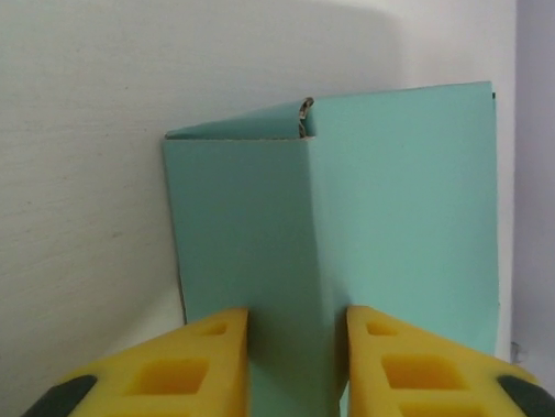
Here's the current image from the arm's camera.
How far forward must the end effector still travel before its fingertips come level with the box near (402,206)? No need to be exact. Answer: approximately 0.03 m
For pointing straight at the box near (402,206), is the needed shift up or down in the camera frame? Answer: up
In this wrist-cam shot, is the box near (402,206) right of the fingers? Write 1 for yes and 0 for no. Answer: 1
